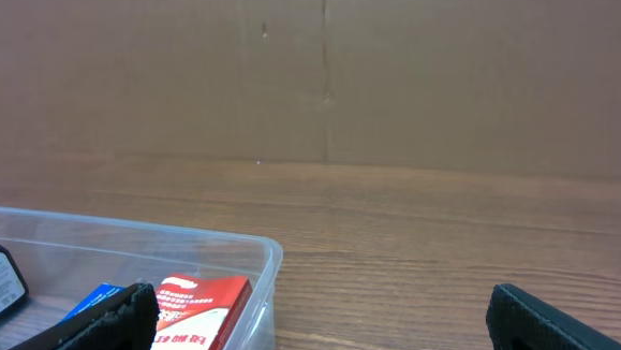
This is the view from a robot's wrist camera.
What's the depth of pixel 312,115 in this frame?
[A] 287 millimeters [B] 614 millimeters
B

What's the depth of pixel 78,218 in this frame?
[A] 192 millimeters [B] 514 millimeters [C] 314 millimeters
C

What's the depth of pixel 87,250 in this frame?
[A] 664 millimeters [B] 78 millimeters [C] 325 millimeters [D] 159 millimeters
C

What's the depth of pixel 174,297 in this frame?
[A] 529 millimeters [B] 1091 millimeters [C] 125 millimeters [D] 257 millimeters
D

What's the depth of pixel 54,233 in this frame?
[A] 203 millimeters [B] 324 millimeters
B

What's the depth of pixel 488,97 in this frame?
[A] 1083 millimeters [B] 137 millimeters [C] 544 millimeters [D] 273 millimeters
C

